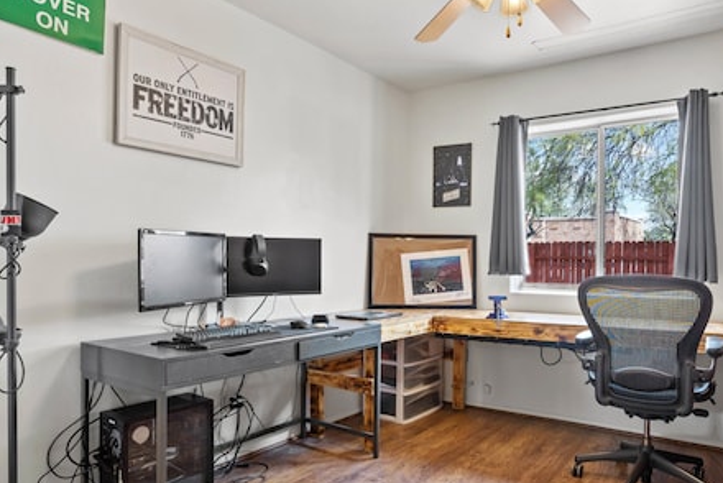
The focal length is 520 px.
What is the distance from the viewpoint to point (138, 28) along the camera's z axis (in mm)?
2685

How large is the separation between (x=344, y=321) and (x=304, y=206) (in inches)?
33.1

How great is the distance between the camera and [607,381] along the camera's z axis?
2.52 meters

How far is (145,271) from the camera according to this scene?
236 centimetres

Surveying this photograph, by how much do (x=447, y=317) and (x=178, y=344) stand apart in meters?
1.95

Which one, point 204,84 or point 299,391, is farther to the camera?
point 299,391

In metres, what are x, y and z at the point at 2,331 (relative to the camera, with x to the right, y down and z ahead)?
(-1.23, 0.31, 1.90)

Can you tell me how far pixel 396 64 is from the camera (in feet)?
13.1

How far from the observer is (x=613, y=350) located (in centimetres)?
250

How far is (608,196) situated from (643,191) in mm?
235

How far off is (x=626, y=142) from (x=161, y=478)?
11.6 ft

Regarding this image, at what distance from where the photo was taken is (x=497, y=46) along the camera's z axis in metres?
3.56

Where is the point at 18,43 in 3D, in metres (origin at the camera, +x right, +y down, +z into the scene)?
(-1.38, -0.80, 2.29)

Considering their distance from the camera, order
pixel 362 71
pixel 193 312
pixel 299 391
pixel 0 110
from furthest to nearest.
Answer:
1. pixel 362 71
2. pixel 299 391
3. pixel 193 312
4. pixel 0 110

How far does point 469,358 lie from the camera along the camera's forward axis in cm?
413

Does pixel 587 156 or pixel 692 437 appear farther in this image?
pixel 587 156

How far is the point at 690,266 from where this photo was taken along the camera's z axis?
3.12m

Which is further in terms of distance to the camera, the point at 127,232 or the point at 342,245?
the point at 342,245

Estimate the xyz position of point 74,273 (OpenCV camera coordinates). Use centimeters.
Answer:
(-125, 15, 240)

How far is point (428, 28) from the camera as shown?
252cm

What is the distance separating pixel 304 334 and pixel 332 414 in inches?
53.7

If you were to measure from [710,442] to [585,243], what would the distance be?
1535mm

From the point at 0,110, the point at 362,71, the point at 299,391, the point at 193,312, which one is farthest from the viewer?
the point at 362,71
